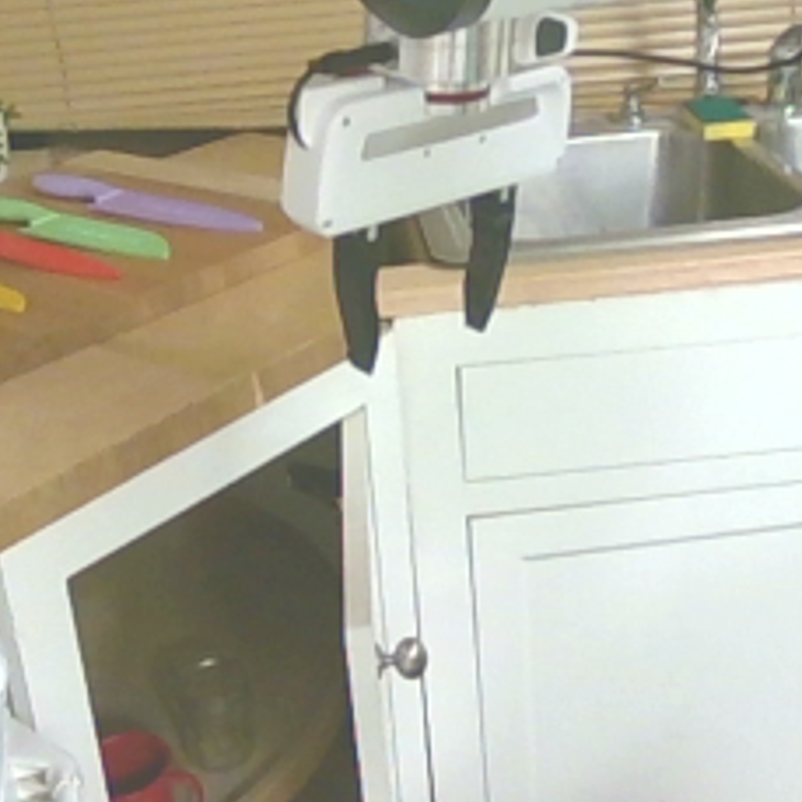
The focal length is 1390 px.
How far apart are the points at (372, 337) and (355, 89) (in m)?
0.155
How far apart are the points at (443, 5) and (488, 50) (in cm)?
14.4
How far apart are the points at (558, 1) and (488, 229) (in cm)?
21.5
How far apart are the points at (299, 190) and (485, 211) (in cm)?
14.6
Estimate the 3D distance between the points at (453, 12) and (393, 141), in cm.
16.2
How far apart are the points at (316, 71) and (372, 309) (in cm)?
15.1
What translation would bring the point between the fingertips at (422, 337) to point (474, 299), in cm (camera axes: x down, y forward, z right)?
-2.4, 1.5, 3.4
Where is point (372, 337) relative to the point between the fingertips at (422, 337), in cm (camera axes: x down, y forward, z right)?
-0.1, -4.5, -2.9
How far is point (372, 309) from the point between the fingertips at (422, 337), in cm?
6.3
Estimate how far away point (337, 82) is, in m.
0.747
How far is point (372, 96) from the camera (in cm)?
74.8
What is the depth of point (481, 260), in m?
0.867
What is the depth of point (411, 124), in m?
0.777
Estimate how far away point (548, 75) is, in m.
0.819
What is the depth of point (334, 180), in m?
0.750
